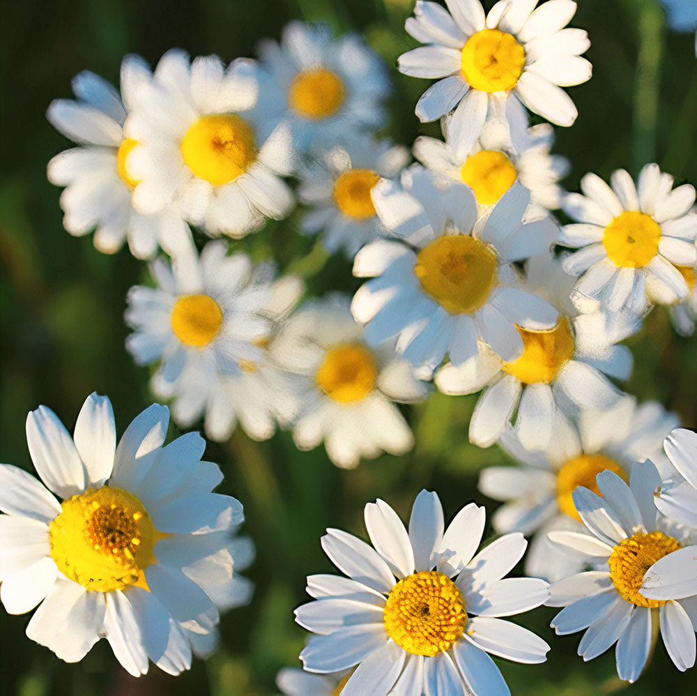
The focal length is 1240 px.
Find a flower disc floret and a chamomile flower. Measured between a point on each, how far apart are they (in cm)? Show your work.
Flower disc floret: pixel (425, 613), depth ~ 11.9 cm
Chamomile flower: pixel (449, 271), depth ~ 12.2 cm
Gap across the image ~ 3.3 cm
Depth gap = 12.2 - 11.9 = 0.3 cm
Total distance = sqrt(gap across the image**2 + depth gap**2) = sqrt(3.3**2 + 0.3**2) = 3.3 cm
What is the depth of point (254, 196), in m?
0.136
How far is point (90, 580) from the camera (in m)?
0.119
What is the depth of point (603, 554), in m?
0.123
